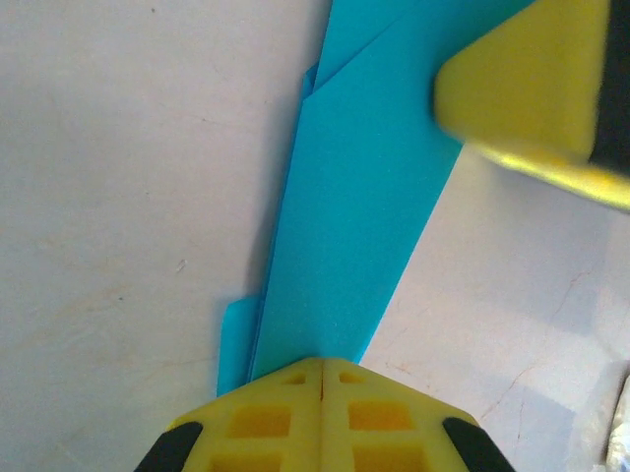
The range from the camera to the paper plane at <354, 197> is 9.1cm.
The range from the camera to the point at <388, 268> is 10.3cm.
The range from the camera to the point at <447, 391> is 13.5cm.
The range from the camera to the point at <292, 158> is 8.0cm.
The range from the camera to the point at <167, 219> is 6.8cm.
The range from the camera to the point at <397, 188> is 9.9cm.
